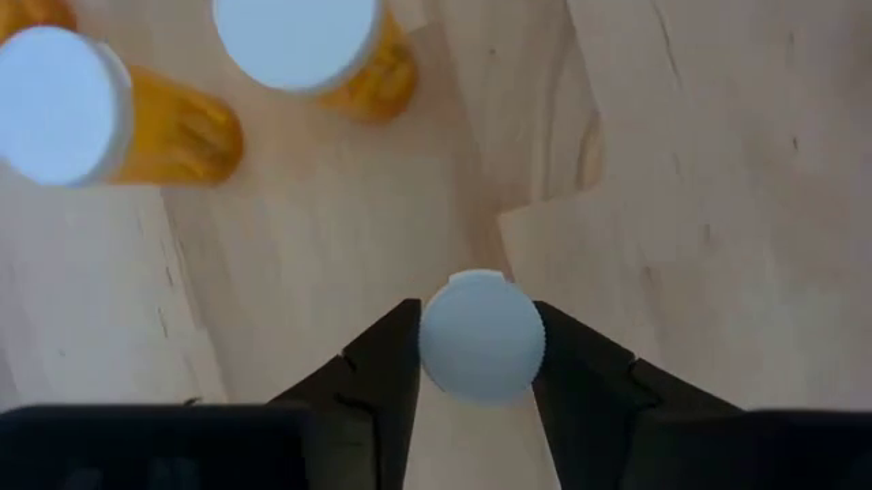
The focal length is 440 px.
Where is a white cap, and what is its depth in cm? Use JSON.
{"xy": [64, 82], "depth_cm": 12.4}
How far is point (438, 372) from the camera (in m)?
0.093
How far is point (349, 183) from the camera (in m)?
0.184
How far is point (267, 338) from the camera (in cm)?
19.5
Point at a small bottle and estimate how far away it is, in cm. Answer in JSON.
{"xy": [101, 123], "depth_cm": 12.4}
